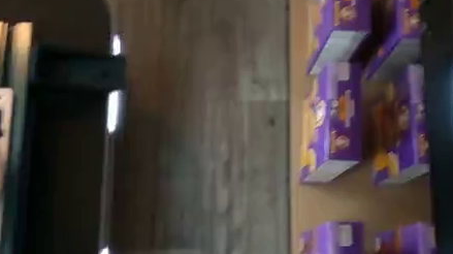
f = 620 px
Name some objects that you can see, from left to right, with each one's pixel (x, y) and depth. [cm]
- purple snack box: [331, 128]; 81.4 cm
- purple snack box: [401, 153]; 87.0 cm

